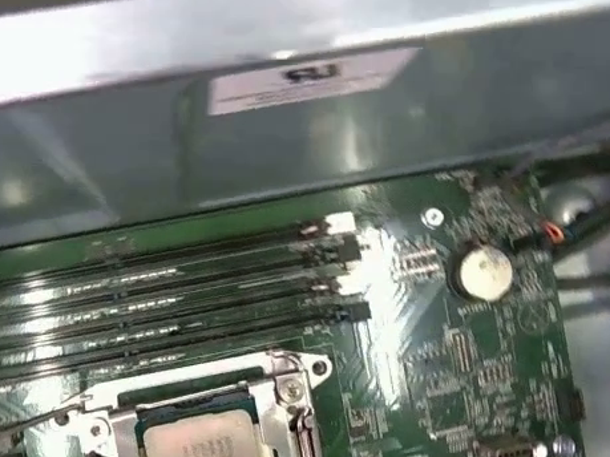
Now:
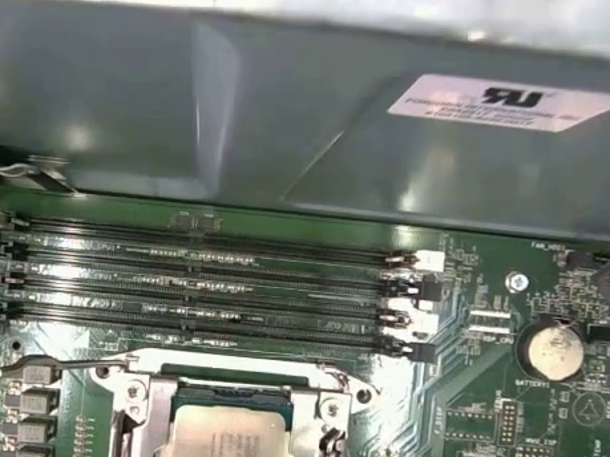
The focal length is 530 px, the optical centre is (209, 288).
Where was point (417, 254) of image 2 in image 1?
[327, 219]
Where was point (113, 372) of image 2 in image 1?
[72, 417]
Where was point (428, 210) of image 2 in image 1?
[330, 173]
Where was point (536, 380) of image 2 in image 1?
[476, 305]
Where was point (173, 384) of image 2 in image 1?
[132, 412]
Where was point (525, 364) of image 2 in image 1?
[462, 293]
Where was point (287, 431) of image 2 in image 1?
[255, 423]
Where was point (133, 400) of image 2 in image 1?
[99, 438]
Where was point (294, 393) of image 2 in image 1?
[251, 386]
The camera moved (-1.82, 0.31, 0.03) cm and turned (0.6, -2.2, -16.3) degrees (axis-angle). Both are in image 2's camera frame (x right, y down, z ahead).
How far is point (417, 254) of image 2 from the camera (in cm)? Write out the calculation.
Same point in image 1: (327, 219)
Lens distortion: small
Without the rotation = (327, 219) rotated by (-0.6, 2.2, 16.3) degrees = (362, 263)
Parallax in x = 362 - 417 = -55 px
Pixels from centre = 362 - 209 = 153 px
Depth = (focal length × move right - pixels from centre × move ahead) / parallax = (530 × (-1.82) - 153 × 0.03) / (-55) = (-964.6 - 4.59) / (-55) = -969.19 / (-55) = 17.6 cm
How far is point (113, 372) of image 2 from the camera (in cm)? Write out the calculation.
Same point in image 1: (72, 417)
Lens distortion: small
Without the rotation = (72, 417) rotated by (-0.6, 2.2, 16.3) degrees = (62, 381)
Parallax in x = 62 - 113 = -51 px
Pixels from centre = 62 - 209 = -147 px
Depth = (focal length × move right - pixels from centre × move ahead) / parallax = (530 × (-1.82) - (-147) × 0.03) / (-51) = (-964.6 - (-4.41)) / (-51) = -960.19 / (-51) = 18.8 cm
